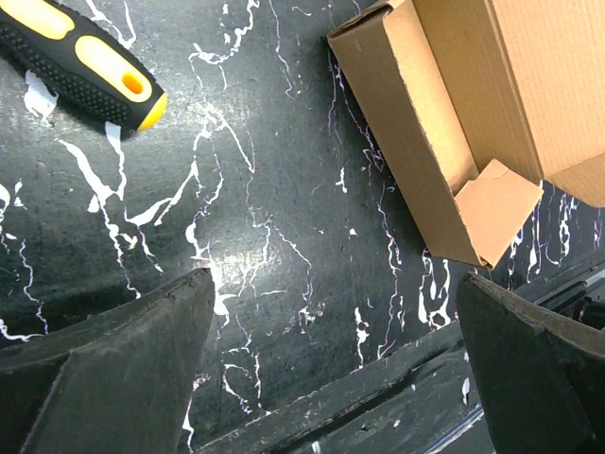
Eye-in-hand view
Question: Toward which side of the picture must the box at x=527, y=90 be pushed to come into line with the gripper?
Answer: left

Question: Depth check: is the black-and-yellow handle at x=62, y=46 closer to or farther from the camera than the box at x=527, y=90 is? Answer closer or farther.
Answer: closer

Question: If we want the gripper closer to the black-and-yellow handle at x=62, y=46, do we nudge it right or left?
Answer: left

